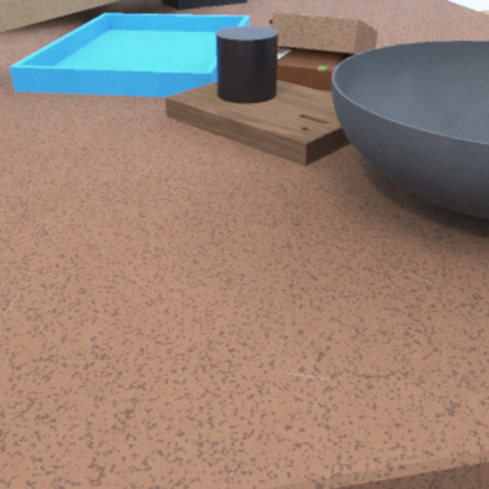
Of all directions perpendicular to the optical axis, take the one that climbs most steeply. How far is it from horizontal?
Approximately 58°.

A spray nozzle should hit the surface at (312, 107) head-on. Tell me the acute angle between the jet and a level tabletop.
Approximately 90°.

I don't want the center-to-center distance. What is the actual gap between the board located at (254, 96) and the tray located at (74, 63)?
Approximately 0.4 cm.

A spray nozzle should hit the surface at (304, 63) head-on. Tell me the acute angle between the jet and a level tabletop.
Approximately 88°.

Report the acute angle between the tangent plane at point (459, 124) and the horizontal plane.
Approximately 35°.

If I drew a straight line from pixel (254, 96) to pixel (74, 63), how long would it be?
Approximately 20.4 cm.

